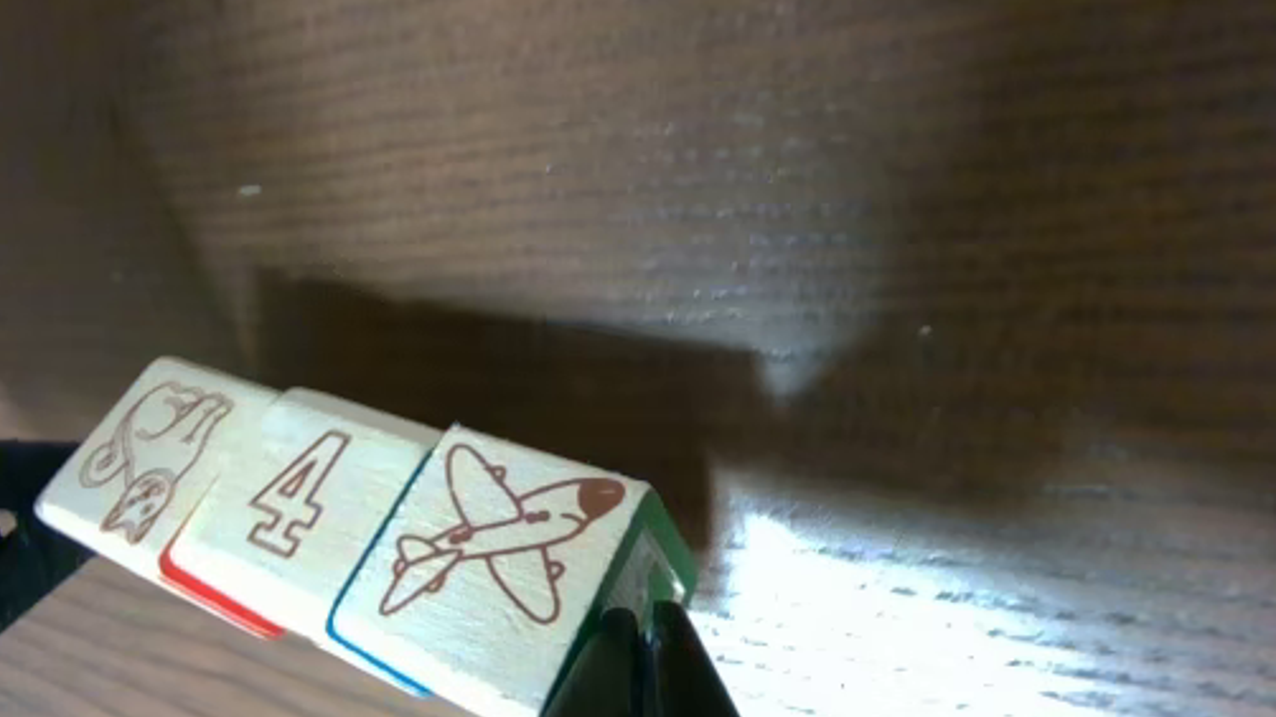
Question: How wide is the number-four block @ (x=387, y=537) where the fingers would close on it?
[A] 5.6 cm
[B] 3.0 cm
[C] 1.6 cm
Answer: B

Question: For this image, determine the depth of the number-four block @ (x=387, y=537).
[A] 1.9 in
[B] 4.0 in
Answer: B

